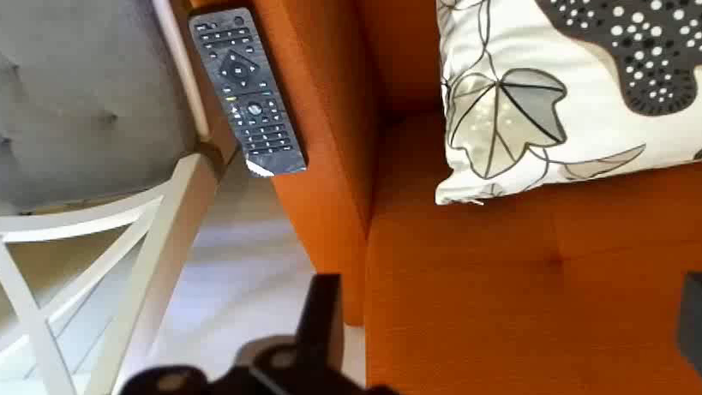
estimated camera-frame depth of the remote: 0.492 meters
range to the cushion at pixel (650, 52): 0.481 meters
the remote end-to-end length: 0.154 meters
